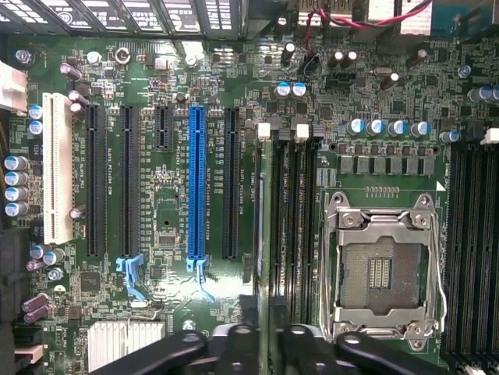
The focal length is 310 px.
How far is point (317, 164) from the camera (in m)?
0.194
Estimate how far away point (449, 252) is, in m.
0.198
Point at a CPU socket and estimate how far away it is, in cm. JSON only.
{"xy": [383, 269], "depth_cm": 19.6}
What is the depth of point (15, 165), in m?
0.179
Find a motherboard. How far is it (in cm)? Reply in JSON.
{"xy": [214, 183], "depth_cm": 19.2}
